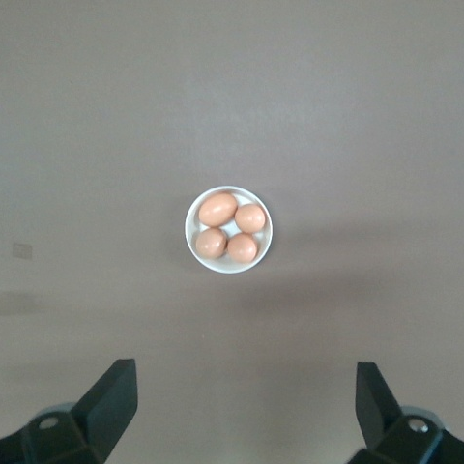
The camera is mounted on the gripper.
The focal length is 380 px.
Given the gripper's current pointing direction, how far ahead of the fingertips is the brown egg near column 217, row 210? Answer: 36.0 cm
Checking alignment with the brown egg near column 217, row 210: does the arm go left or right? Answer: left
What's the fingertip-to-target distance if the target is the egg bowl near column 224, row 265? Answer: 36.9 cm
